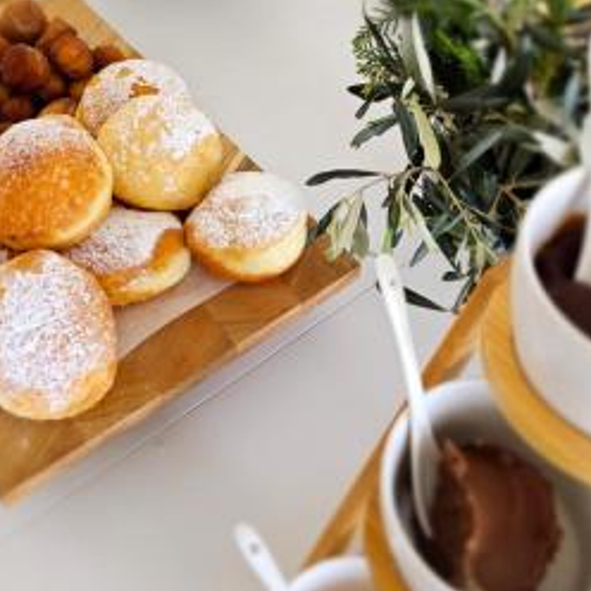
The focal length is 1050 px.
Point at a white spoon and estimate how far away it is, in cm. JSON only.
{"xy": [415, 394], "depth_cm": 41.4}
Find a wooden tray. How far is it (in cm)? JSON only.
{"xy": [146, 363], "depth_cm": 60.5}
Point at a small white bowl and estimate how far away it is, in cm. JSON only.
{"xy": [577, 515], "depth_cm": 42.5}
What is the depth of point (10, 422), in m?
0.580
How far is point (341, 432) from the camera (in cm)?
62.7
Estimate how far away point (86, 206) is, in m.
0.620
